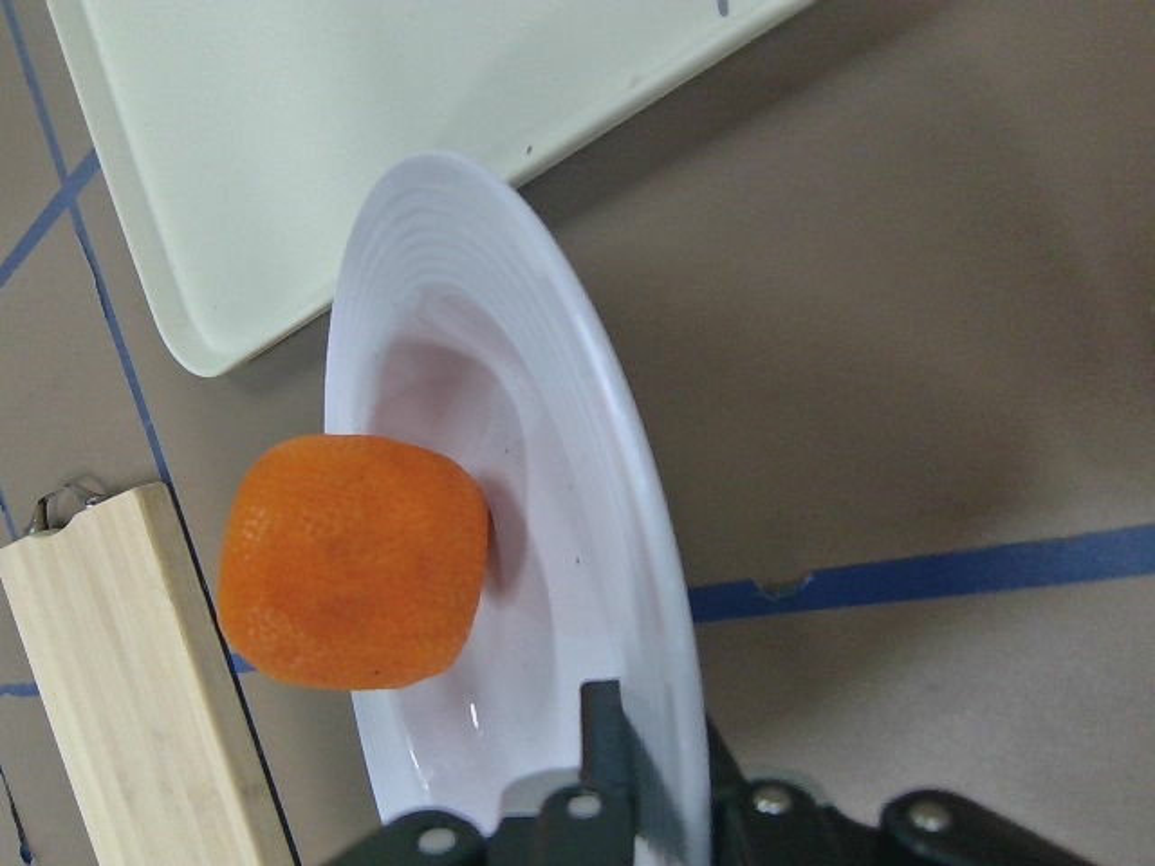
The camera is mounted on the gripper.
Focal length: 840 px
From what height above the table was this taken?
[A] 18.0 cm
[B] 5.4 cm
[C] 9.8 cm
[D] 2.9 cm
A

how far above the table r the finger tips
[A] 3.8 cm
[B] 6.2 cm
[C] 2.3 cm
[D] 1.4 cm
B

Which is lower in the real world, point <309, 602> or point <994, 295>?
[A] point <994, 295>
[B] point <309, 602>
A

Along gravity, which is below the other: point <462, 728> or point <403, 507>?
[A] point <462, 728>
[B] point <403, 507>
A

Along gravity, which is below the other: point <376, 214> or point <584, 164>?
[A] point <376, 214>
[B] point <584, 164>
B

